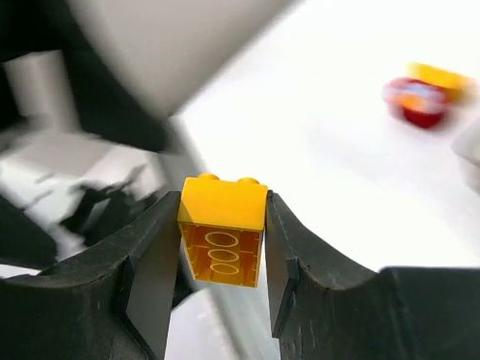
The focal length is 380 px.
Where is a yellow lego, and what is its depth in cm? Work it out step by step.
Pixel: (454, 83)
Opposite edges: (407, 71), (467, 91)
Size in pixels = √((467 - 407)² + (91 - 71)²) = 63 px
Actual size ≈ 6.5 cm
Distance from the camera = focal length · actual size / size in pixels = 380 · 6.5 / 63 = 39.2 cm
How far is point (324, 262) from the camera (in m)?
0.081
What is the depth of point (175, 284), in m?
0.487
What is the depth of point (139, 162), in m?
0.683
